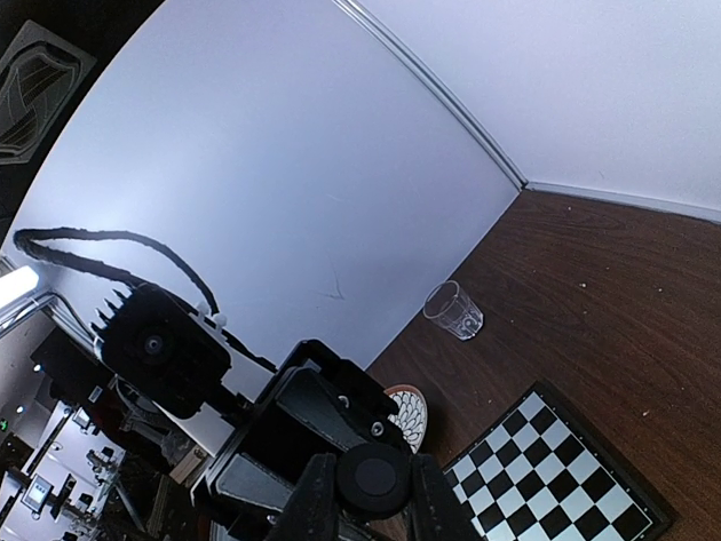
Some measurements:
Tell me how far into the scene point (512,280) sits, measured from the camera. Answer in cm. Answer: Around 70.7 cm
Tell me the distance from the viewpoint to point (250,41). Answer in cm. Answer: Around 72.2 cm
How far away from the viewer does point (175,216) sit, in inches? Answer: Around 30.9 in
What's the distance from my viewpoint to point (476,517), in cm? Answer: Around 41.0 cm
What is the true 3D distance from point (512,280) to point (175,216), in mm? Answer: Around 715 mm
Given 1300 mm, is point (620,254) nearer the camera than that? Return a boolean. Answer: True
